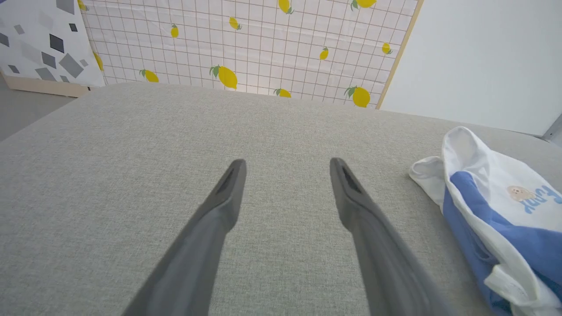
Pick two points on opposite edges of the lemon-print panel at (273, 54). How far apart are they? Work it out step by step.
Real size ≈ 128.5 cm
Opposite edges: (97, 54), (401, 54)
Size in pixels = 401 − 97 = 304 px
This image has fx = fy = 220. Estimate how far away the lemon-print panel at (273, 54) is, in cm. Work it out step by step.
Depth = focal length × real size ÷ size in pixels = 220 × 128.5 ÷ 304 = 93.0 cm
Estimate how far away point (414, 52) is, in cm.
99.2
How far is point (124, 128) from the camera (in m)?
0.299
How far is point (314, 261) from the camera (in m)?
0.185
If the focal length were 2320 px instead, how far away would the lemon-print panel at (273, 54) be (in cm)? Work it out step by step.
Depth = focal length × real size ÷ size in pixels = 2320 × 128.5 ÷ 304 = 980.7 cm
